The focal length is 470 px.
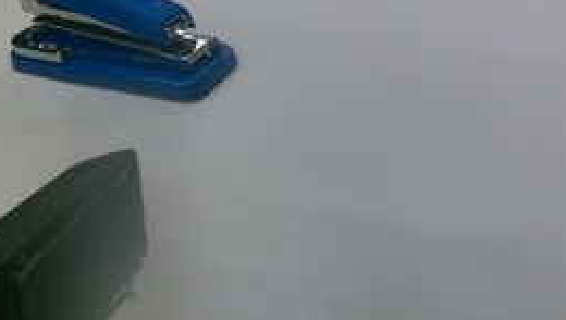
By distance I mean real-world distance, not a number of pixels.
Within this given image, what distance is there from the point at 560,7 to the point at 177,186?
274mm

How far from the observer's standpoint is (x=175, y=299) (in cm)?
16.2

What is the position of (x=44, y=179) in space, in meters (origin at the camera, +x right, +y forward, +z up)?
(-0.102, 0.213, -0.008)

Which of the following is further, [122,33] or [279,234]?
[122,33]

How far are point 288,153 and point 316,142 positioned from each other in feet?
0.05

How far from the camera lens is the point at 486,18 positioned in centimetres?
29.3

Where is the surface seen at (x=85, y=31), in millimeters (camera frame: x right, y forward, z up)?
(-109, 269, 72)

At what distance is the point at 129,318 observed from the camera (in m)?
0.16

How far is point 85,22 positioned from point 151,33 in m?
0.05

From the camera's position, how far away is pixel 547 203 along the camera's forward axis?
0.572ft

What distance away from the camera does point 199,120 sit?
236 millimetres

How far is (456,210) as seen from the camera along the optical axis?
0.580 ft

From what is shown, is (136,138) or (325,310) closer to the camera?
(325,310)

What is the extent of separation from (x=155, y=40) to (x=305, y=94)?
0.08 m

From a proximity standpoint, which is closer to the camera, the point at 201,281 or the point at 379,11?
the point at 201,281

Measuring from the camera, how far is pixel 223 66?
10.25 inches

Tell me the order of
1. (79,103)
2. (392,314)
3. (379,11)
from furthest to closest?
(379,11) → (79,103) → (392,314)

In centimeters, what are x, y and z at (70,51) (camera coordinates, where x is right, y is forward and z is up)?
(-11.9, 27.4, 6.2)

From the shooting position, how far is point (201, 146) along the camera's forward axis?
22.0 cm

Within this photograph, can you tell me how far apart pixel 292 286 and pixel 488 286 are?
0.07m

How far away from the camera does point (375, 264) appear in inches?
6.41

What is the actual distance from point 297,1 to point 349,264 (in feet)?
0.76

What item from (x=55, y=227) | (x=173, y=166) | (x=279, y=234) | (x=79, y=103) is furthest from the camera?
(x=79, y=103)
